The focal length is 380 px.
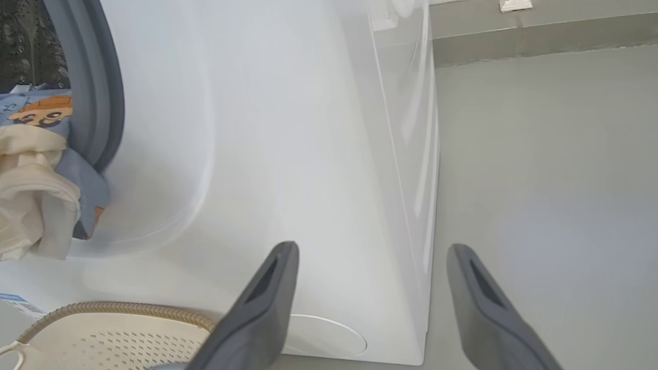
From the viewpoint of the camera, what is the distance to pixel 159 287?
1.240 feet

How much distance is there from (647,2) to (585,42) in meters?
0.16

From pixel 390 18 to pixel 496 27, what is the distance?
26.77 inches

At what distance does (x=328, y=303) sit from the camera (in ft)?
1.07

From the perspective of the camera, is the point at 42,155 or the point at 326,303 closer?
the point at 42,155

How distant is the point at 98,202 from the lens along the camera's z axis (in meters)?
0.30

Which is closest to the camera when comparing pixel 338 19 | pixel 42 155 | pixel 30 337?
pixel 338 19

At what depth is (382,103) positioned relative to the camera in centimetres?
22.4

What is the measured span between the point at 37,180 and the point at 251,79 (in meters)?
0.16

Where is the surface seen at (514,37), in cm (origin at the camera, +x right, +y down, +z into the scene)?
(40.5, -32.2, 79.0)

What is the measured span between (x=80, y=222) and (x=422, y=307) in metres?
0.31

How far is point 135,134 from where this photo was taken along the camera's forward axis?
0.26m

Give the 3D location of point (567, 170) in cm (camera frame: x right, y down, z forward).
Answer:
(37.5, -2.3, 56.1)

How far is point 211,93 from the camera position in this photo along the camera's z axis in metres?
0.19

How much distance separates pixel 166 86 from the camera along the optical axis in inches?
8.60

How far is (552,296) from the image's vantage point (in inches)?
16.71

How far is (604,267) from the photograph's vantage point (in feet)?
1.41

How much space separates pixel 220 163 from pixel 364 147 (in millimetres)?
88

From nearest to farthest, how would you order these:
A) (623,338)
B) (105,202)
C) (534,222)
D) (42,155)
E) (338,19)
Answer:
(338,19) → (42,155) → (105,202) → (623,338) → (534,222)

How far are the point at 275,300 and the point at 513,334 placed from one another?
5.0cm

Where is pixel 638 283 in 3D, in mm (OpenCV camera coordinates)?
(363, 116, 404)

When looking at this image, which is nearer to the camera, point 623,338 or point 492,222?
point 623,338
